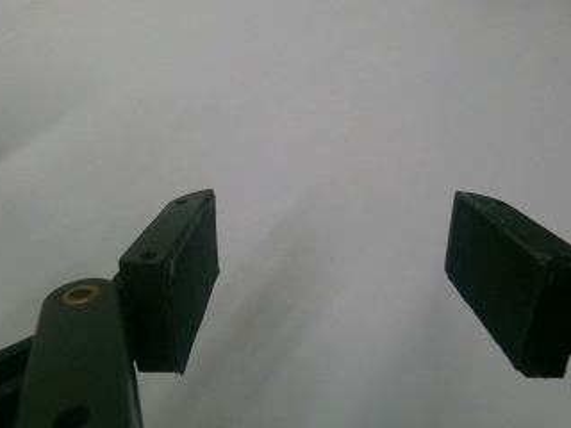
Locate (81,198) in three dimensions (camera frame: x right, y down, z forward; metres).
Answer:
(-0.086, -0.006, 0.164)

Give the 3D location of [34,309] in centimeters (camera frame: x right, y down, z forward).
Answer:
(-9.1, 3.5, 14.2)

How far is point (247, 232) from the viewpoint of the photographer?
16.7 cm

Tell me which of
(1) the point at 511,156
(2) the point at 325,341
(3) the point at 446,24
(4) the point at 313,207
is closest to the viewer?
(2) the point at 325,341

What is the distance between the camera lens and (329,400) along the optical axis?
141 mm

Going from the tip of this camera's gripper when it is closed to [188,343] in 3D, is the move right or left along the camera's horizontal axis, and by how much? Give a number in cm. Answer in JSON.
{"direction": "left", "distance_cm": 3.3}

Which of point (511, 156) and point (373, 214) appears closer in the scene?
point (373, 214)

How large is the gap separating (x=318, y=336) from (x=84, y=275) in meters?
0.093

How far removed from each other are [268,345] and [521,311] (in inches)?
3.73

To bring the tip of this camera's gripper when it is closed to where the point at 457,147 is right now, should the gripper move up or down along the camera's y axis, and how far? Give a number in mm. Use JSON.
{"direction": "up", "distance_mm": 38}

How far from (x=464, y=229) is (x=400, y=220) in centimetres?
8.3

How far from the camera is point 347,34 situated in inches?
9.18

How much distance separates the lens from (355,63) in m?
0.223

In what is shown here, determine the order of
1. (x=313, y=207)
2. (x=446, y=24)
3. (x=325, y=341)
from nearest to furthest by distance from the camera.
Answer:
(x=325, y=341) < (x=313, y=207) < (x=446, y=24)

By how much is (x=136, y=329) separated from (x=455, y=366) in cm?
13.0

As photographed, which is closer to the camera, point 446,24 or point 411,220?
point 411,220

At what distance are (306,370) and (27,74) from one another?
0.188 m

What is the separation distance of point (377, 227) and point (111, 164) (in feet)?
0.400

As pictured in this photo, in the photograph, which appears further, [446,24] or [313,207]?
[446,24]

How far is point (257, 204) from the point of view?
173 mm

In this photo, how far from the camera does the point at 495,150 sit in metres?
0.207

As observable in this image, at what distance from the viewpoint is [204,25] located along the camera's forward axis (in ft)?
0.724

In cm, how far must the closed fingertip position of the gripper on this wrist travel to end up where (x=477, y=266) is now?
4.0

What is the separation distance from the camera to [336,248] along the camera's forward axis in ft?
0.552

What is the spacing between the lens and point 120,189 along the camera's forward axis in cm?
16.8

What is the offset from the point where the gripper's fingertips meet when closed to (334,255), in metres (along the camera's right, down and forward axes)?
(0.009, 0.016, 0.056)

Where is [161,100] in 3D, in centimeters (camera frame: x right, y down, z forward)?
(-6.1, -5.6, 19.2)
